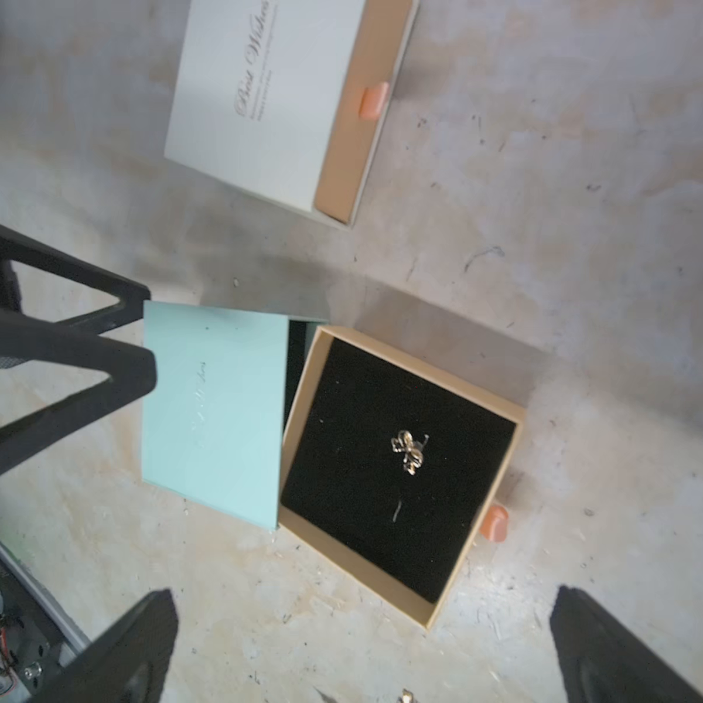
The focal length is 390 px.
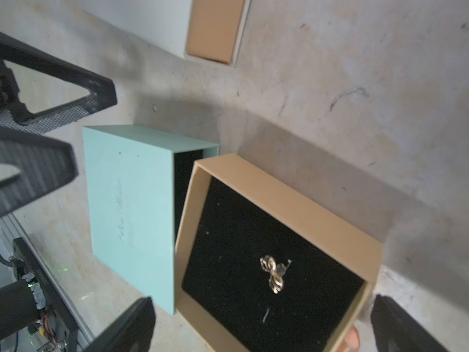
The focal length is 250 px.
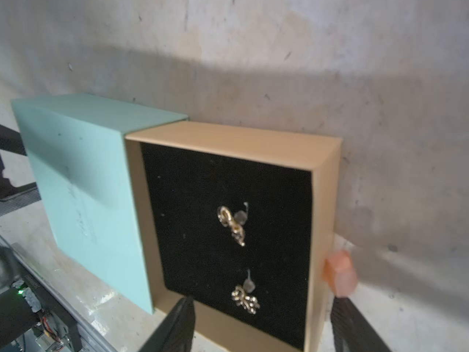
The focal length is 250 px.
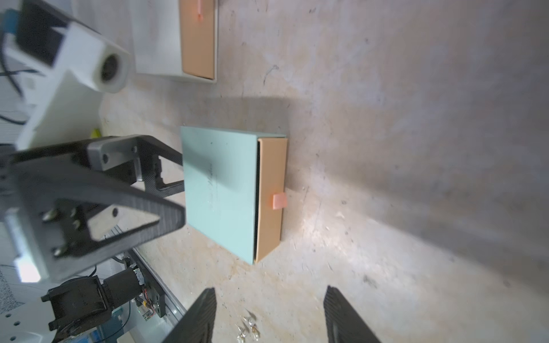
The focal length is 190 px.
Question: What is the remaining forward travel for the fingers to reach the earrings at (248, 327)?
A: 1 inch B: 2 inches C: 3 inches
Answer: C

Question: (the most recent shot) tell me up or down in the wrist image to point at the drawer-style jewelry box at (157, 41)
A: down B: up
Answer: B

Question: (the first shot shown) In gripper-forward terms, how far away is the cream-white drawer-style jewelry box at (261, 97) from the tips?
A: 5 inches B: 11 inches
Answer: A

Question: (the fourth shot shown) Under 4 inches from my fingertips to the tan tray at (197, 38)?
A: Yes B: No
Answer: B

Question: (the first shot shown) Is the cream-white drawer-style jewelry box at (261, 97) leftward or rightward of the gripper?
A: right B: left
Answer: B

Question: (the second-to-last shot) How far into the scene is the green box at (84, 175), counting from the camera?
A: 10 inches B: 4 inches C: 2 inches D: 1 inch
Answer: B

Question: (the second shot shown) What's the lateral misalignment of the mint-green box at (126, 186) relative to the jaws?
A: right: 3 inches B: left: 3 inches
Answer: B

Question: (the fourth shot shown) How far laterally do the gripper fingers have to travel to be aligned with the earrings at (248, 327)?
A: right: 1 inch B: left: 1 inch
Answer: B

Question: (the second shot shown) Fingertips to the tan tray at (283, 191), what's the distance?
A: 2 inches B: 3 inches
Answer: A

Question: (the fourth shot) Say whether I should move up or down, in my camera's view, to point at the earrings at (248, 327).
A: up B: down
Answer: B

